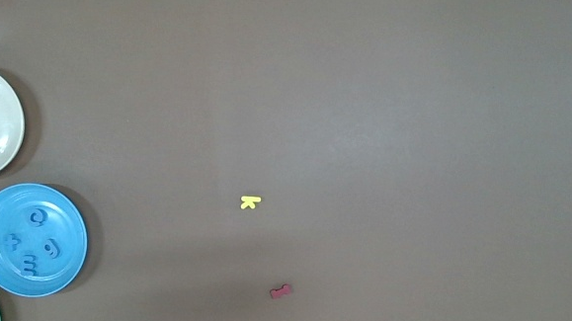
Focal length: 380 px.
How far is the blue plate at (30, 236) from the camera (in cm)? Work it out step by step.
True size ≈ 19.8 cm
Opposite edges: (31, 184), (31, 296)
Size in pixels = 296 - 184 = 112 px
Depth = focal length * true size / size in pixels = 380 * 19.8 / 112 = 67.2 cm
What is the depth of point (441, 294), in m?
0.66
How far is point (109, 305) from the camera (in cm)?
68.3
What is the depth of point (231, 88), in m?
0.65
